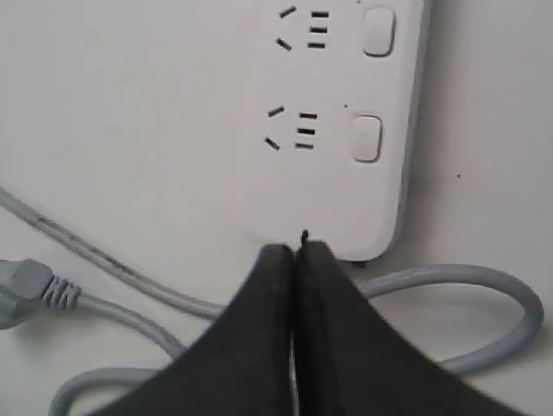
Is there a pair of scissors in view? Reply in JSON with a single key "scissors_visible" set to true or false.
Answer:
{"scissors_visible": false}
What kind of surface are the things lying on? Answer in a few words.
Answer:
A plain, pale surface
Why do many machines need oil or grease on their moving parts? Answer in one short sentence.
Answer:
It reduces friction and wear between the parts.
distance camera the plug located at 2,293
(Unit: inches) Return JSON.
Answer:
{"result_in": 11.4}
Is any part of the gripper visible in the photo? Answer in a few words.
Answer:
Yes, at the bottom
